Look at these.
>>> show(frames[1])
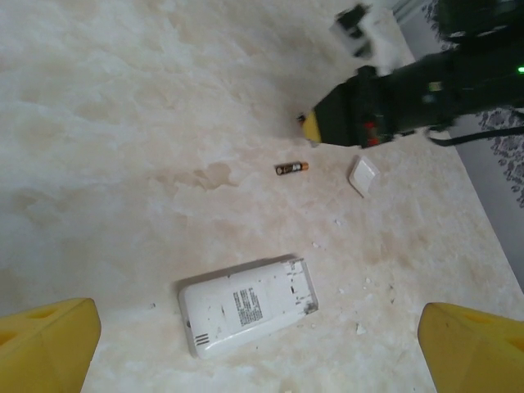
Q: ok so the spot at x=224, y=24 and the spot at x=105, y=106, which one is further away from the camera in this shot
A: spot at x=224, y=24
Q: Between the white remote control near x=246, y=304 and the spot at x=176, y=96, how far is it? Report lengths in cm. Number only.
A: 20.4
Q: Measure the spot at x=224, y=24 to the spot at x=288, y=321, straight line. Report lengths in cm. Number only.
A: 34.7
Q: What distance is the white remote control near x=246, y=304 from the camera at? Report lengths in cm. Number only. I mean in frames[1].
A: 25.1
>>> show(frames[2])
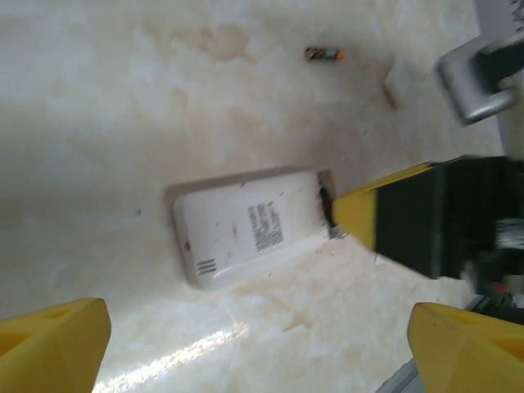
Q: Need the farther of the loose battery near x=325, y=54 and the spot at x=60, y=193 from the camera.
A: loose battery near x=325, y=54
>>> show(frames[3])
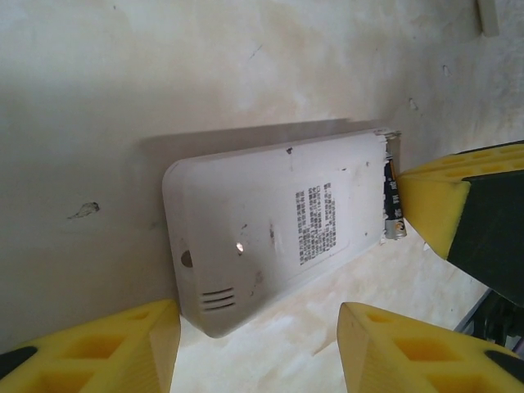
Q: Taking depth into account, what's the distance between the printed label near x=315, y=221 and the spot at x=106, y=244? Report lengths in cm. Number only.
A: 6.6
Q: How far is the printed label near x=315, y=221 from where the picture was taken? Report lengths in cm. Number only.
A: 11.1
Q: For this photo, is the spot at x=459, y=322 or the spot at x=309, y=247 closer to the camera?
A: spot at x=309, y=247
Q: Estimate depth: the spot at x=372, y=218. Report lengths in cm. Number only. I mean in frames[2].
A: 17.8
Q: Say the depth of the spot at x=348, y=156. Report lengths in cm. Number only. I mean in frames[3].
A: 12.1
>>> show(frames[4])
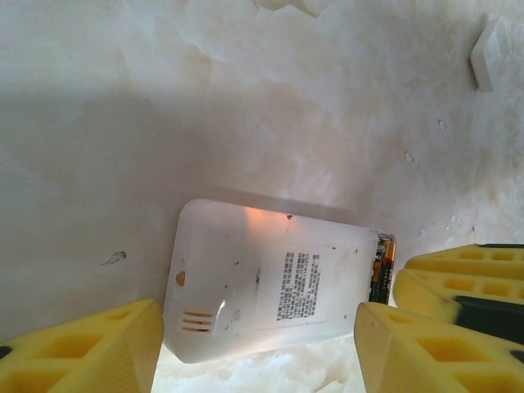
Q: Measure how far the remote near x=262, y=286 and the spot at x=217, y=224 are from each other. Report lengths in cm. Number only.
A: 2.9
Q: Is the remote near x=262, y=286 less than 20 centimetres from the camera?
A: yes
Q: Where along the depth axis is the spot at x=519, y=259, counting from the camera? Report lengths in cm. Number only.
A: 13.5
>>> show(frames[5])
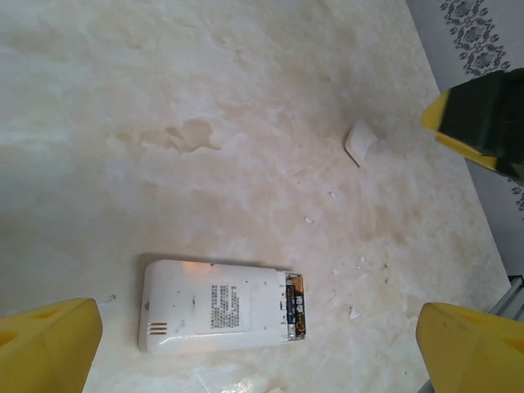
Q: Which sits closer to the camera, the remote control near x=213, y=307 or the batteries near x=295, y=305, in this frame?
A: remote control
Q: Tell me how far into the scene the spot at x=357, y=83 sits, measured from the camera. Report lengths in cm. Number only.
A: 43.3
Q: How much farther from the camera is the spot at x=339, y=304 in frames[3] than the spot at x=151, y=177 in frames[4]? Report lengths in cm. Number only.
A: 5.4
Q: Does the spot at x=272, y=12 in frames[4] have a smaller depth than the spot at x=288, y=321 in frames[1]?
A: yes
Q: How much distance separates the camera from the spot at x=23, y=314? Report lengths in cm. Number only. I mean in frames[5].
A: 7.9
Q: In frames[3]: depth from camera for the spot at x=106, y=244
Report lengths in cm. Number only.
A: 8.5
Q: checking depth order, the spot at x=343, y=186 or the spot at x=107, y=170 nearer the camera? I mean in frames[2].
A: spot at x=107, y=170
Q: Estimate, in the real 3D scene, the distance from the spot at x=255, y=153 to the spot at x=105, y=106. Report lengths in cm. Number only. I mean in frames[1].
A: 14.9
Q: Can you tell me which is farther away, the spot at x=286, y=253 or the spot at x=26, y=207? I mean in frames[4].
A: spot at x=286, y=253
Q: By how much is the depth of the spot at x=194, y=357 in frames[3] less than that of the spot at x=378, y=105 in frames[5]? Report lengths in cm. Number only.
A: 34.7
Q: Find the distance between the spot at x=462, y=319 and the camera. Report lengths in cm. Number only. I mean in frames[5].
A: 7.7
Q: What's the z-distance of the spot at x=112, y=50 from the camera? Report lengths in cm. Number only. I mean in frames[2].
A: 16.3
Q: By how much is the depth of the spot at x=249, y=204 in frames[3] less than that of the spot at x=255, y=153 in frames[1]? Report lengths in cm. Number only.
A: 25.0
